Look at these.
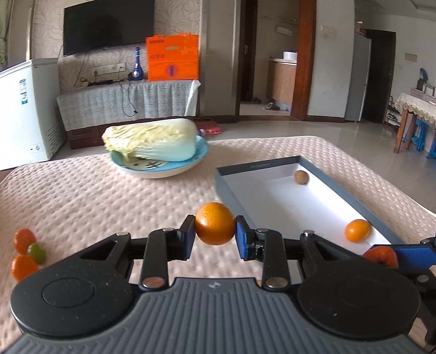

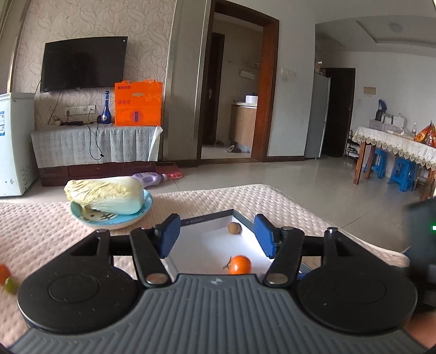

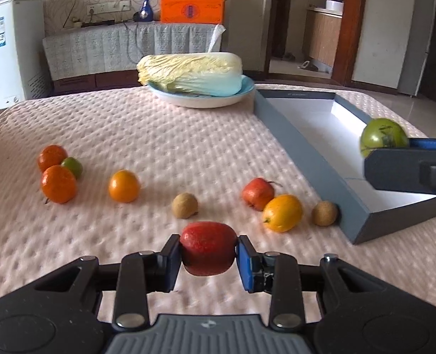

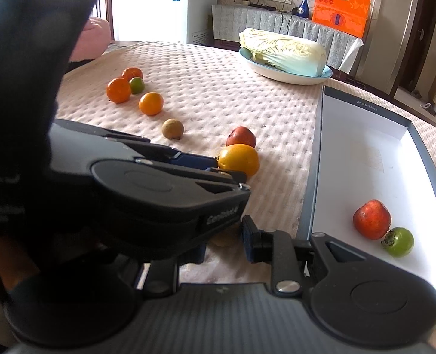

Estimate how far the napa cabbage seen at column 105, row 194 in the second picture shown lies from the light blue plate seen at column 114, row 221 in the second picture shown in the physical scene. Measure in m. My estimate is 0.061 meters.
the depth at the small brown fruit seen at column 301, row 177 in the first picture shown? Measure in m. Estimated at 0.362 meters.
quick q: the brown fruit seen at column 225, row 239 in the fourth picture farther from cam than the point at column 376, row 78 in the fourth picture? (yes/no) No.
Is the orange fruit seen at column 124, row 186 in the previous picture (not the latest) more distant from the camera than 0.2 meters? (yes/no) Yes.
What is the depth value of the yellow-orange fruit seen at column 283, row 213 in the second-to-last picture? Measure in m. It's roughly 0.224 meters from the lens.
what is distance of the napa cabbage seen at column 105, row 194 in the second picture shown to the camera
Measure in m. About 0.391 meters from the camera.
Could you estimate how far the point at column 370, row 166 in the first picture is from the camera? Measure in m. Depth: 1.620 meters.
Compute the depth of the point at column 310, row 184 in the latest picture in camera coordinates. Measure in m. Its depth is about 0.183 meters.
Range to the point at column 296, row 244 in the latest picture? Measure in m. The point at column 296, row 244 in the latest picture sits about 0.087 meters away.
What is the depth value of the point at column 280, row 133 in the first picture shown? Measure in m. It's about 2.124 meters away.
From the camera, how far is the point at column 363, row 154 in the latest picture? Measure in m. Depth: 0.249 meters.
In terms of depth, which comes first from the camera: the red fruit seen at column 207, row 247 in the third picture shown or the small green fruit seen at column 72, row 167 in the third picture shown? Going with the red fruit.
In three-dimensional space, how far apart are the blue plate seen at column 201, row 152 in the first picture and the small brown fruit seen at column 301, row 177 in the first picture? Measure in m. ~0.202 meters
